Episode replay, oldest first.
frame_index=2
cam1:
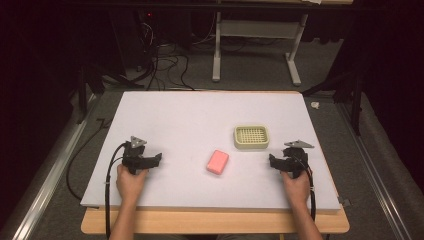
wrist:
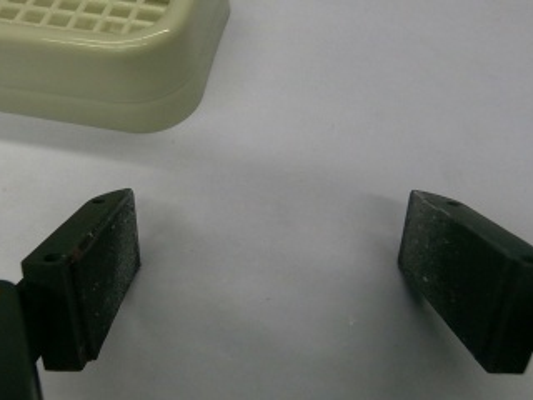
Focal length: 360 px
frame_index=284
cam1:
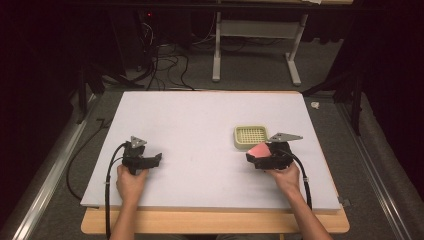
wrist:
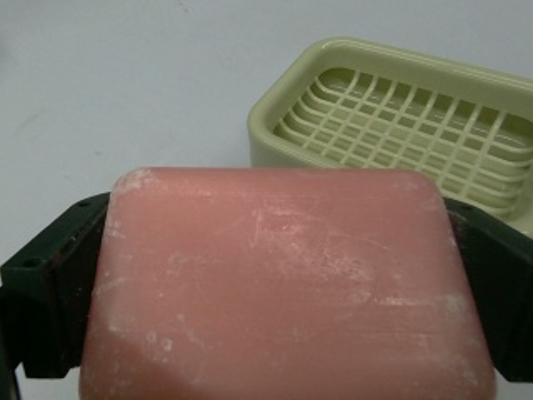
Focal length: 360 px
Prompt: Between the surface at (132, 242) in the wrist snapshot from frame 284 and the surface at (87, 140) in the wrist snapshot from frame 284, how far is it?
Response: 17.4cm

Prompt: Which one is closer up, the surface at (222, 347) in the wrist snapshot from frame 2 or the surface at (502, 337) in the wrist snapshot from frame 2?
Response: the surface at (502, 337) in the wrist snapshot from frame 2

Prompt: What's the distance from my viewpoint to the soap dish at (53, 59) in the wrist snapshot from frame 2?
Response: 9.8cm

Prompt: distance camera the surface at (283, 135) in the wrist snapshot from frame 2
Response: 12.7cm

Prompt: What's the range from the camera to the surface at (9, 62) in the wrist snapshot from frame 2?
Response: 10.0cm

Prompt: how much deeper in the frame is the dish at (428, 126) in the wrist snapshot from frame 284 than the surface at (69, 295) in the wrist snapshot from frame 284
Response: 11.7cm

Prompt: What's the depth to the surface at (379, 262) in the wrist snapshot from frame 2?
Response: 10.8cm

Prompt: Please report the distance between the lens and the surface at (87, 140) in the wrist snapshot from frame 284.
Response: 21.4cm

